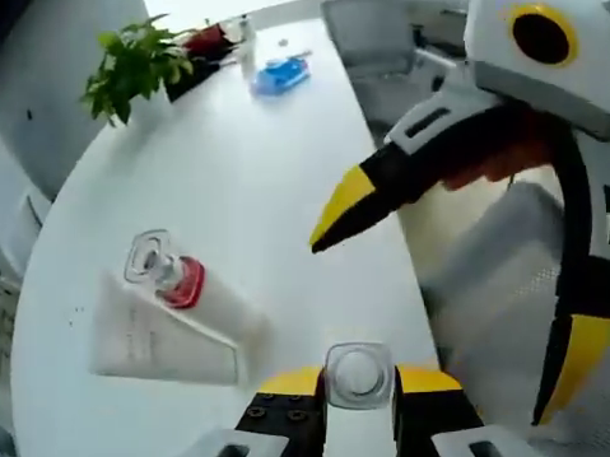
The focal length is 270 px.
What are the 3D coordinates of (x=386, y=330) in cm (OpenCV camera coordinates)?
(7.9, 10.1, 24.4)

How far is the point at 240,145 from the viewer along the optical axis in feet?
1.596

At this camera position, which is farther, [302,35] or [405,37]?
[405,37]

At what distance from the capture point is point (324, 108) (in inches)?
19.82

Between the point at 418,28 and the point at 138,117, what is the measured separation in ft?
5.476

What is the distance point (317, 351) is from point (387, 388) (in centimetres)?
17.1

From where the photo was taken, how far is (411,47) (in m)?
1.111

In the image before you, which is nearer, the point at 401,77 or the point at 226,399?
the point at 226,399

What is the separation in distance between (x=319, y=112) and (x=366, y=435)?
1.703 feet

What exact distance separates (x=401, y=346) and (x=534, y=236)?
0.525 ft

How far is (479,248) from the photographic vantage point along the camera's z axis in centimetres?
19.5

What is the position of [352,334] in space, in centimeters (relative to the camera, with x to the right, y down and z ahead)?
(4.5, 10.5, 25.1)

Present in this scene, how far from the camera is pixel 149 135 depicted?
668 millimetres

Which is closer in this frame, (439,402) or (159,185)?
(439,402)

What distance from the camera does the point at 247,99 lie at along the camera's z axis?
2.012ft

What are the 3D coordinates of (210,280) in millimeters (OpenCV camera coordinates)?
(-73, 38, 194)

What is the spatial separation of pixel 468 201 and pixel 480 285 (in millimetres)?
1058

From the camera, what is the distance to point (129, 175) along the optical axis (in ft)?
1.846

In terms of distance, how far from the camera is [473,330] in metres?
0.206

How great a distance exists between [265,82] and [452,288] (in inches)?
23.23

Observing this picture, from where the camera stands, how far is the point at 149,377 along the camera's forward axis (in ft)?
0.415

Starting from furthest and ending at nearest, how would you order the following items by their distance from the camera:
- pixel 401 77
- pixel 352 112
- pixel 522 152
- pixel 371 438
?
1. pixel 401 77
2. pixel 352 112
3. pixel 371 438
4. pixel 522 152

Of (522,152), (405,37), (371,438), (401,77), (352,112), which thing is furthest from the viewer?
(401,77)
